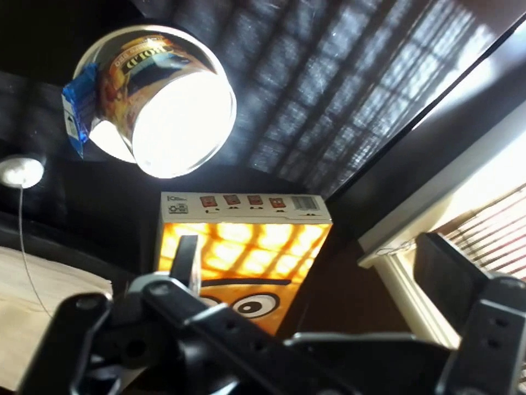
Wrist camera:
Prompt: To land on the small blue packet, should the orange box @ [244, 247] move up or down on screen?
Response: Up.

Prompt: hey, in this photo is the small blue packet on the left or right side of the orange box @ [244, 247]?
Response: Left.

Prompt: In camera depth, does carrying the small blue packet to the orange box @ [244, 247] take it farther from the lens or closer to the lens?
Response: Farther.

Prompt: Based on the image, is the small blue packet more than 31 mm across?
Response: Nope.

